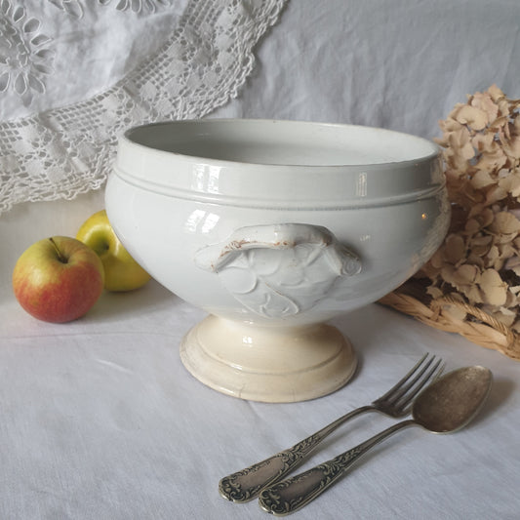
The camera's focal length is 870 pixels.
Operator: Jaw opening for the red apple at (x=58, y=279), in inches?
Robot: A grasp on the red apple at (x=58, y=279) requires a jaw opening of about 2.8 in.
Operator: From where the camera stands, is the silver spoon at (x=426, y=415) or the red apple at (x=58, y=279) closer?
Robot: From the camera's viewpoint, the closer of the silver spoon at (x=426, y=415) and the red apple at (x=58, y=279) is the silver spoon.
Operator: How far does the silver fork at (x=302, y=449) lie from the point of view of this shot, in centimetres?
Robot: The silver fork at (x=302, y=449) sits 57.1 cm from the camera.
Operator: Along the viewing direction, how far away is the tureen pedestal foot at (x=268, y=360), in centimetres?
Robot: The tureen pedestal foot at (x=268, y=360) sits 65.4 cm from the camera.
